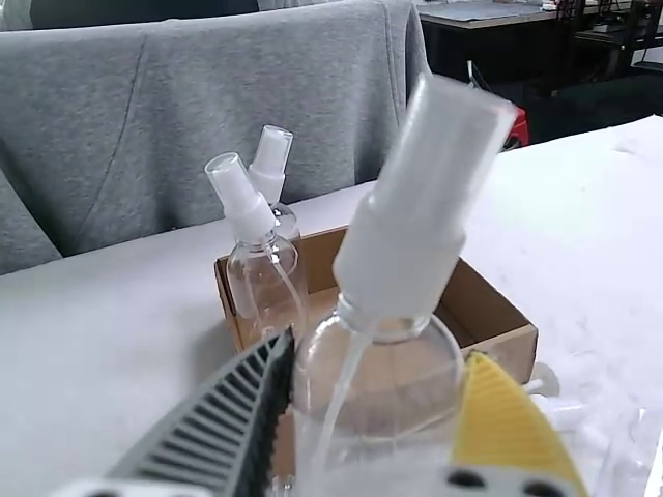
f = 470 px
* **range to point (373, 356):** 103 millimeters
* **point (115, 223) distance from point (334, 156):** 231 millimeters
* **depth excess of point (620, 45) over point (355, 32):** 1145 millimeters
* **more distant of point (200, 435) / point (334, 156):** Point (334, 156)
